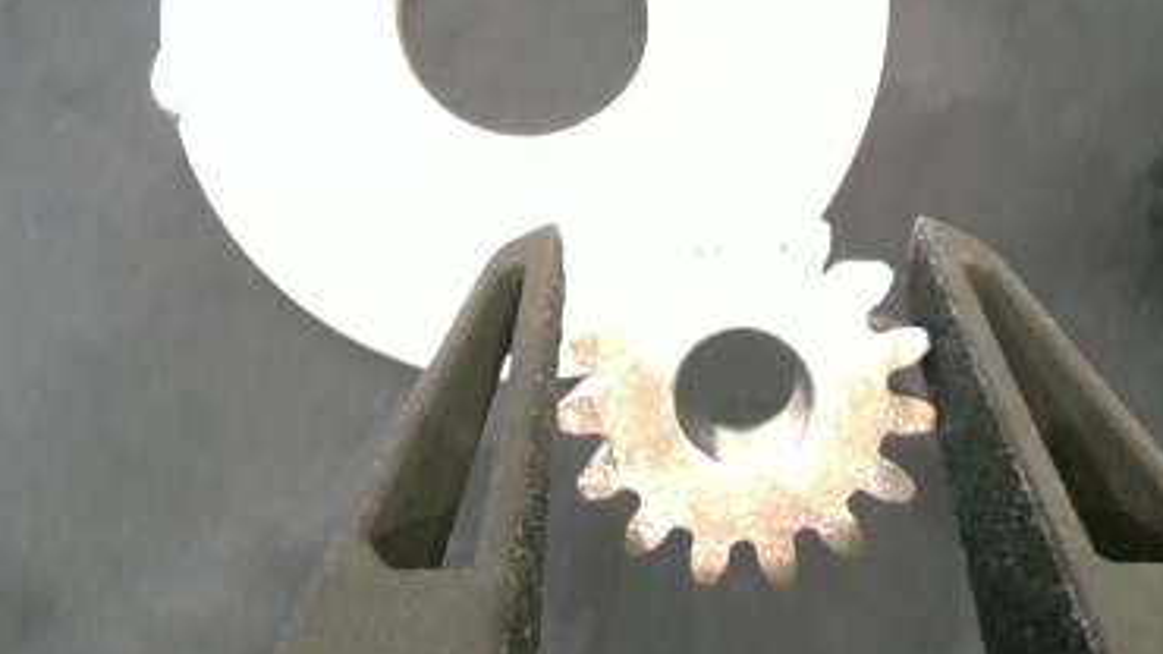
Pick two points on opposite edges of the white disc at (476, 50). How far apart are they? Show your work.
True size ≈ 14.1 cm
Edge pixels: (161, 50), (881, 50)
Apparent size = 881 - 161 = 720 px
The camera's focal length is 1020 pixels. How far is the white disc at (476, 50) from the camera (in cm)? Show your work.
Depth = focal length × true size / apparent size = 1020 × 14.1 / 720 = 20.0 cm
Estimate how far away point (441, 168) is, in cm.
19.9
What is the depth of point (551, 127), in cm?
20.1
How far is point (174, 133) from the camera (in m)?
0.206
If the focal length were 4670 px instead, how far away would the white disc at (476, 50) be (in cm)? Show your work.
Depth = focal length × true size / apparent size = 4670 × 14.1 / 720 = 91.5 cm
